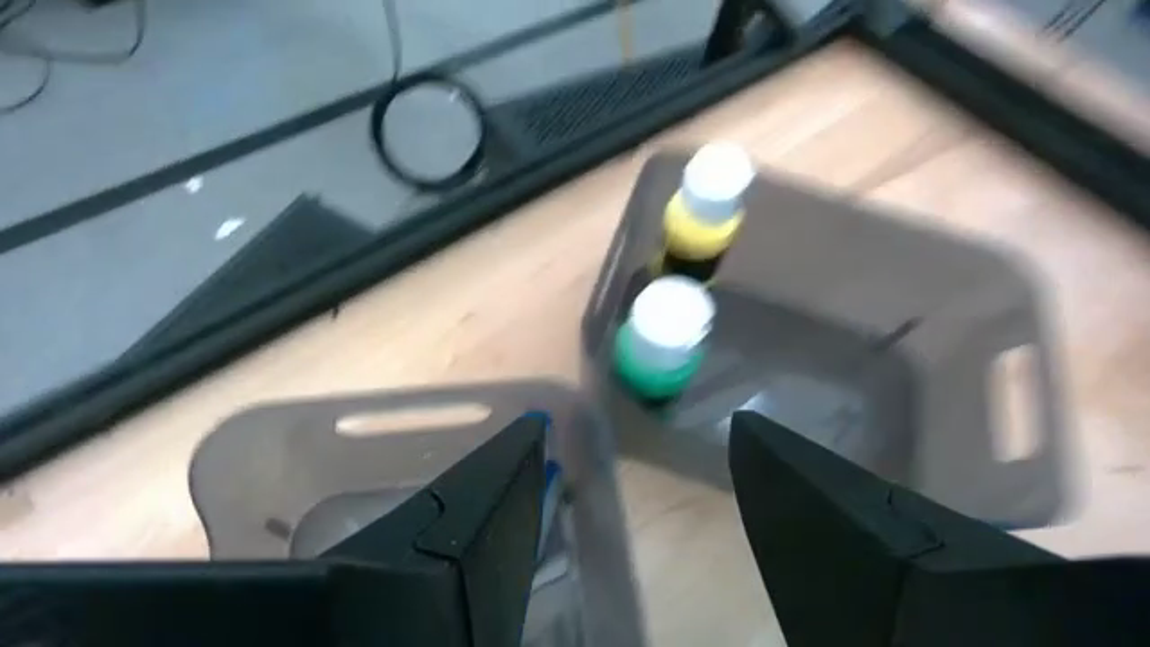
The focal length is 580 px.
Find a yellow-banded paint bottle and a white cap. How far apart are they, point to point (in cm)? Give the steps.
Yellow-banded paint bottle: pixel (705, 207), depth: about 25.2 cm
White cap: pixel (721, 168), depth: about 24.9 cm
Gap across the image: about 1.7 cm
Depth gap = 25.2 - 24.9 = 0.3 cm
Distance = sqrt(gap across the image^2 + depth gap^2) = sqrt(1.7^2 + 0.3^2) = 1.7 cm
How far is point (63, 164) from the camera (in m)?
1.385
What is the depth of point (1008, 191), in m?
0.421
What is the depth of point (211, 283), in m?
0.716
